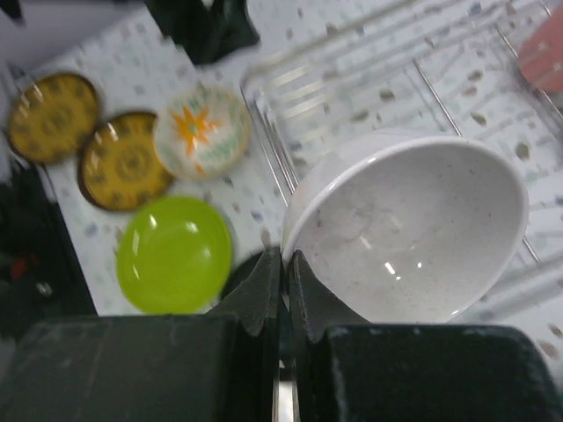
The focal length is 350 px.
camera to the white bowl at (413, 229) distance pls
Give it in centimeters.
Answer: Looks like 17.6 cm.
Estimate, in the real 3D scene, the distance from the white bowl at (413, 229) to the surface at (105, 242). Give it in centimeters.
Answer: About 42.0 cm, straight-line.
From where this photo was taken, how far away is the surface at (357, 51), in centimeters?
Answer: Estimated at 47.2 cm.
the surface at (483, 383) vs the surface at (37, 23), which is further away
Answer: the surface at (37, 23)
